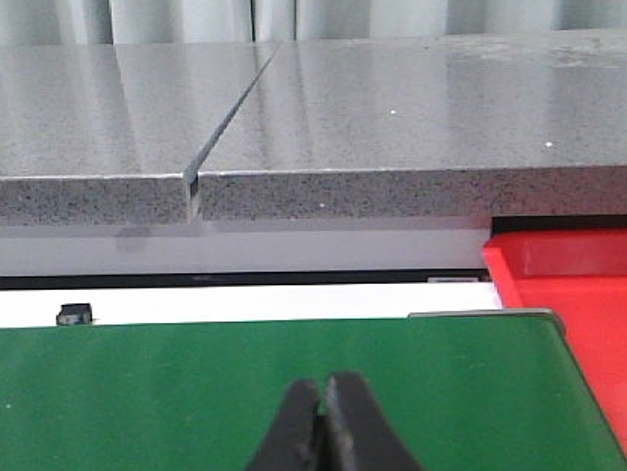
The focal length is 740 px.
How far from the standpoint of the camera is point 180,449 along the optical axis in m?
0.30

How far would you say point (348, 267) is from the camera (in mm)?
575

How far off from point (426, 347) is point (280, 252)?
0.23 meters

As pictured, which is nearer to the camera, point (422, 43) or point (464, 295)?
point (464, 295)

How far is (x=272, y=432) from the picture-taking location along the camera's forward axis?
0.09 meters

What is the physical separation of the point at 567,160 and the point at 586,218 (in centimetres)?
5.2

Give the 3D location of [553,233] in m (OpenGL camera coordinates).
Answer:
(0.177, 0.002, -0.550)

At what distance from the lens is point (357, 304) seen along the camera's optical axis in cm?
54.4

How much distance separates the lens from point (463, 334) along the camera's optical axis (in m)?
0.37

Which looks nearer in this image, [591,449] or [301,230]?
[591,449]

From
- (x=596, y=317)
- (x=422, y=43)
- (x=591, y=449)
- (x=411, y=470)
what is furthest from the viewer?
(x=422, y=43)

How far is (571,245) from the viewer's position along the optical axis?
0.55m

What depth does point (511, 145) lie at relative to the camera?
0.56m

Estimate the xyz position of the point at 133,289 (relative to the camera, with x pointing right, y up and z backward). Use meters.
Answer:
(-0.140, -0.042, -0.581)

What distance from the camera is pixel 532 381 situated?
0.33 metres

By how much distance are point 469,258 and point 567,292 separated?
0.07 m

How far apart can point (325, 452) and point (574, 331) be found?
441 millimetres

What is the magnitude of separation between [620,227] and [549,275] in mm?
62

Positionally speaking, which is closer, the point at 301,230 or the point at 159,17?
the point at 301,230

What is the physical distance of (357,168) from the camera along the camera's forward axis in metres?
0.53

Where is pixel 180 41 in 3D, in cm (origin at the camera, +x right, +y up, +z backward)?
(-20.4, 29.8, -114.4)

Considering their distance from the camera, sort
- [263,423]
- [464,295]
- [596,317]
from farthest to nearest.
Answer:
[464,295] > [596,317] > [263,423]

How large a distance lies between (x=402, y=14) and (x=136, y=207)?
70.2cm
